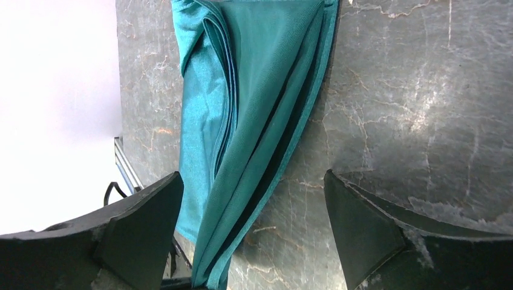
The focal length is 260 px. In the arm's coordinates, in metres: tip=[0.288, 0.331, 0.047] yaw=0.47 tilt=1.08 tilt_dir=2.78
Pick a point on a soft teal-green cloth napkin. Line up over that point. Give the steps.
Soft teal-green cloth napkin: pixel (255, 43)
Going straight down, the gripper lands at: (299, 164)
Gap right in the picture ≈ -0.033 m
Gap up in the picture ≈ 0.080 m
Picture right, in the arm's axes = (cos(yaw), sin(yaw)) = (cos(0.47), sin(0.47)) = (0.892, 0.453)
Picture up, in the arm's axes = (-sin(yaw), cos(yaw)) = (-0.453, 0.892)
Move = gap right × picture right + gap up × picture up = -0.033 × (0.892, 0.453) + 0.080 × (-0.453, 0.892) = (-0.066, 0.056) m
Target = tip + move = (0.288, 0.331) + (-0.066, 0.056) = (0.222, 0.387) m
Distance to move = √((-0.066)² + 0.056²) = 0.087 m
Lined up before moving (within 0.02 m)? 0.087 ≥ 0.02, so no
